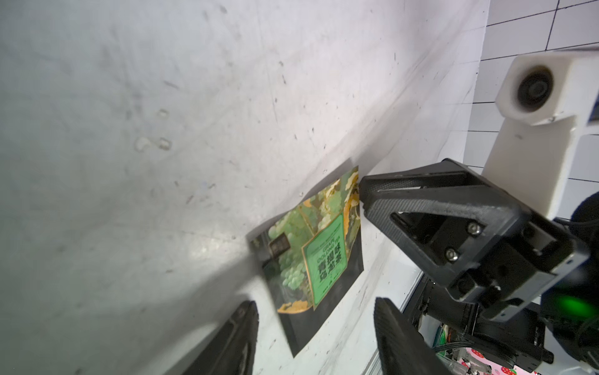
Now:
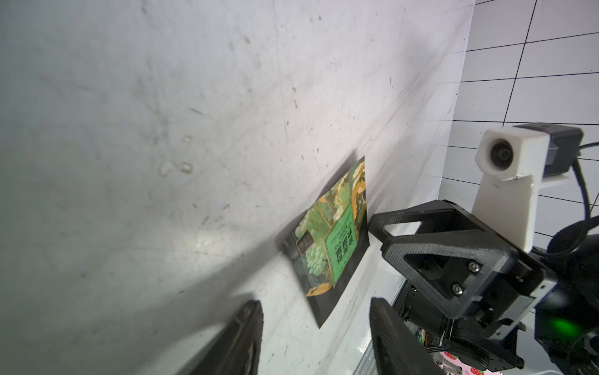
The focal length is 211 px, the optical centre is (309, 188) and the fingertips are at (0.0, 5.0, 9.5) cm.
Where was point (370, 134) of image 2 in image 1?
[373, 114]
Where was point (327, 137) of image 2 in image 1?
[323, 116]
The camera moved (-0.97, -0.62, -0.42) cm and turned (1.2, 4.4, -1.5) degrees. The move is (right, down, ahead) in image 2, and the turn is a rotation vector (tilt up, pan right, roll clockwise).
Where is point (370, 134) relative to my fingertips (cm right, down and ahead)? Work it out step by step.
Same point in image 1: (373, 114)
Lens distortion: small
Corrected for the turn = (373, 114) rotated by (-1.2, -4.4, 1.5) degrees = (357, 122)
Shift in x = 357 - 370 = -13 px
Pixels from centre = 357 - 309 = 48 px
Depth = (focal length · move right - pixels from centre · move ahead) / shift = (211 · (-0.97) - 48 · (-0.42)) / (-13) = (-204.67 - (-20.16)) / (-13) = -184.51 / (-13) = 14.2 cm
Right of the camera ≈ 4.1 cm
Down from the camera ≈ -3.4 cm
Offset = (right, down, depth) - fingertips = (4.1, -3.4, 14.2) - (0.0, 5.0, 9.5) = (4.1, -8.4, 4.7) cm
Between the fingers? no
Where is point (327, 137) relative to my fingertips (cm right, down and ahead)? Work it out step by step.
Same point in image 1: (323, 116)
Lens distortion: small
Corrected for the turn = (323, 116) rotated by (-1.2, -4.4, 1.5) degrees = (309, 121)
Shift in x = 309 - 327 = -18 px
Pixels from centre = 309 - 309 = 0 px
Depth = (focal length · move right - pixels from centre · move ahead) / shift = (211 · (-0.97) - 0 · (-0.42)) / (-18) = (-204.67 - 0) / (-18) = -204.67 / (-18) = 11.4 cm
Right of the camera ≈ 1.0 cm
Down from the camera ≈ -2.6 cm
Offset = (right, down, depth) - fingertips = (1.0, -2.6, 11.4) - (0.0, 5.0, 9.5) = (1.0, -7.6, 1.9) cm
Between the fingers? no
